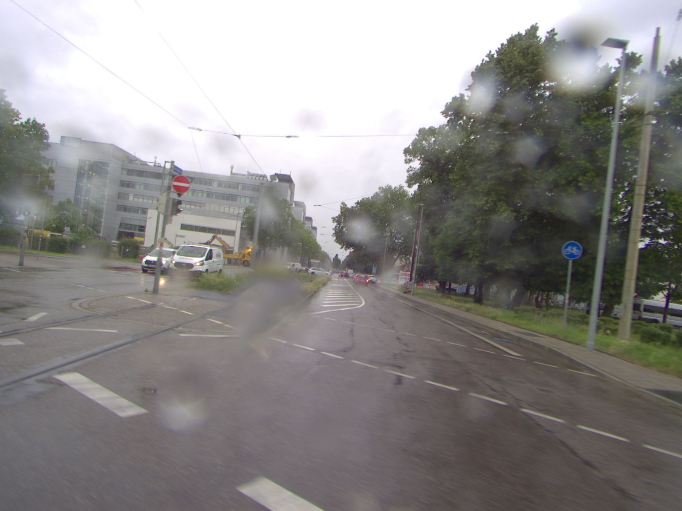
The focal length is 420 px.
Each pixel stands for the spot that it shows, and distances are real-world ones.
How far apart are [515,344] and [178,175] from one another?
11957 millimetres

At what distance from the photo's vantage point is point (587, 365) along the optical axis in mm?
10303

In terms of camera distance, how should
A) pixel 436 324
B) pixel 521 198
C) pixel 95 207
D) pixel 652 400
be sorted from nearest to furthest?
pixel 652 400, pixel 95 207, pixel 436 324, pixel 521 198

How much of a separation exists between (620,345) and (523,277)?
23799mm

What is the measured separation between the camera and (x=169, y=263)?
26.9m

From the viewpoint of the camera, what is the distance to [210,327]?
873 centimetres

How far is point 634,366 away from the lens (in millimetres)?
10611

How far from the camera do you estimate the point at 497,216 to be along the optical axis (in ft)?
101

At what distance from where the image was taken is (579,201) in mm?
33450

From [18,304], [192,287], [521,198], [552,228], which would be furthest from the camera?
[552,228]

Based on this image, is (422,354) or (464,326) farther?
(464,326)

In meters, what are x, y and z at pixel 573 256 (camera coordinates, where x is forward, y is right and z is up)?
(14.79, 8.05, -0.05)

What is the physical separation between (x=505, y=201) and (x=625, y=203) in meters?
7.85

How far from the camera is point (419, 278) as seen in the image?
6019 centimetres

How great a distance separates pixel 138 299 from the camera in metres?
11.6

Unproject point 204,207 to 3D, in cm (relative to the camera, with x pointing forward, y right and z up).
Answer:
(1429, -467, 157)

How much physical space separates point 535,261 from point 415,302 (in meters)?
9.71

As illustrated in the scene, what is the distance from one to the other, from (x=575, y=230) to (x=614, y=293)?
546 centimetres

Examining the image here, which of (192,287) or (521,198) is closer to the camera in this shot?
(192,287)

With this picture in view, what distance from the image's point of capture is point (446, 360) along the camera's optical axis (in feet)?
28.2

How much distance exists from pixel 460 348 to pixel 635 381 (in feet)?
12.0

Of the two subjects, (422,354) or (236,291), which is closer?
(422,354)

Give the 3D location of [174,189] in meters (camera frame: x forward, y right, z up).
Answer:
(13.90, -5.55, 2.12)
